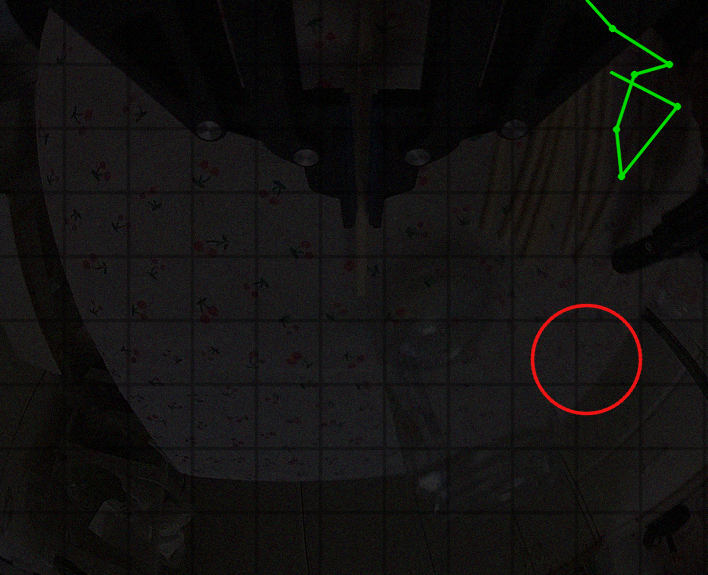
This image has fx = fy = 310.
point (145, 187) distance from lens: 12.0 cm.
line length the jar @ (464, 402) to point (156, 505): 71.9 cm.
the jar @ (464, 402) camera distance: 13.0 cm.
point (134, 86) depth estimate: 9.0 cm.
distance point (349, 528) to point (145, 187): 97.5 cm.
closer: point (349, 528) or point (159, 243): Point (159, 243).
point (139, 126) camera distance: 10.2 cm.
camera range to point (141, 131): 10.4 cm.
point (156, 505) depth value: 44.6 cm.
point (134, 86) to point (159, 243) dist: 8.3 cm.
